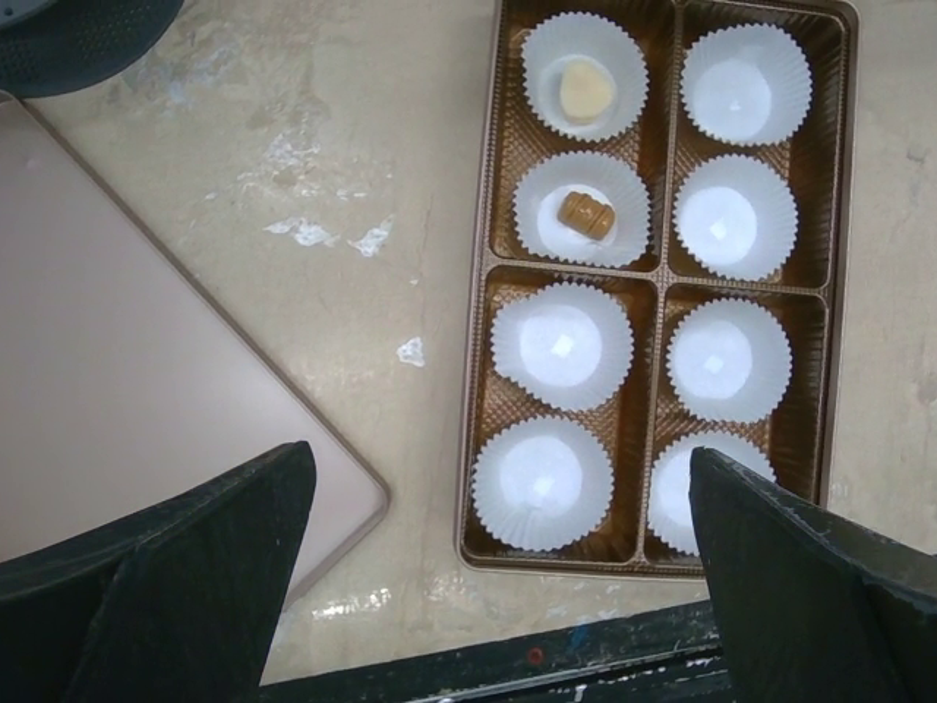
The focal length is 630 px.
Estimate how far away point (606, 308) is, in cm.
35.5
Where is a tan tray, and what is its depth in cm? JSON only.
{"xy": [662, 284], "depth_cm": 33.8}
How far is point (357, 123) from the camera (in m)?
0.374
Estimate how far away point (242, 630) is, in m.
0.110
